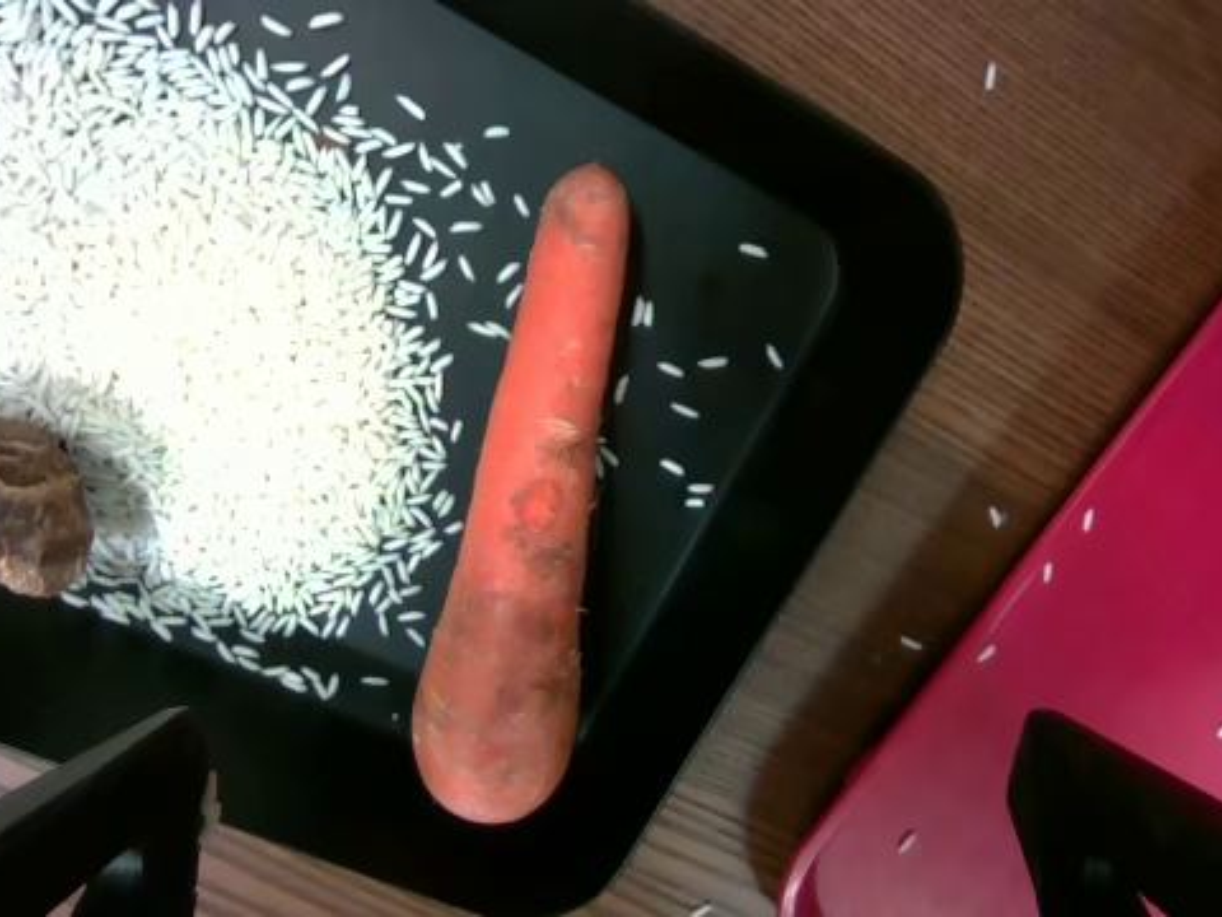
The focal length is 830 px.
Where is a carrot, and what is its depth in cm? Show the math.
Pixel: (500, 686)
Endpoints: (473, 818), (615, 176)
Size in the image = √((615 − 473)² + (818 − 176)²) = 658 px
Real size ≈ 14.8 cm
Distance from the camera = focal length × real size ÷ size in the image = 830 × 14.8 ÷ 658 = 18.7 cm
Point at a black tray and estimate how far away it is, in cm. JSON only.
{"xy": [744, 166], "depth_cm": 18.5}
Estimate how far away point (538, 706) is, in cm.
18.8
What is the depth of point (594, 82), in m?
0.178
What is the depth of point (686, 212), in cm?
19.0
